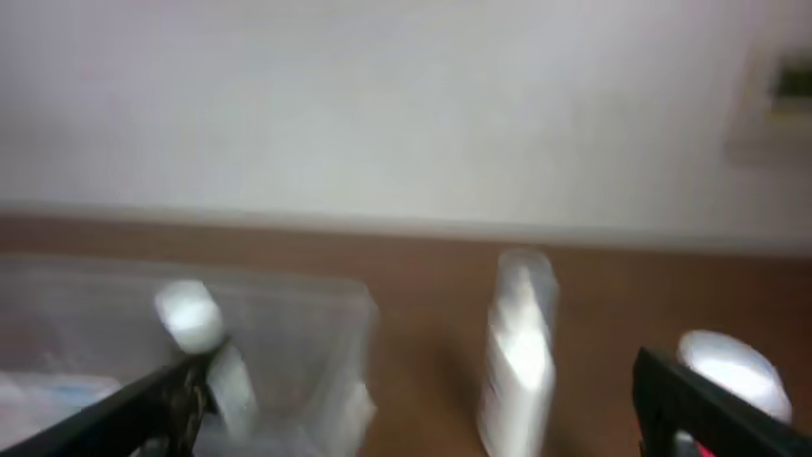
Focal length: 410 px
I'm trying to aim at the white bottle at x=517, y=392 — tell me the sideways and up/down shift. -> 6.6 centimetres to the right, then 11.6 centimetres down
Measure the sideways offset of the container at x=83, y=331 from the jaws. -> 28.1 centimetres to the left
What forward advance puts the fingertips level with the white bottle at x=517, y=392? -> 10.6 centimetres
distance from camera to the container at x=83, y=331? -> 35.6 centimetres
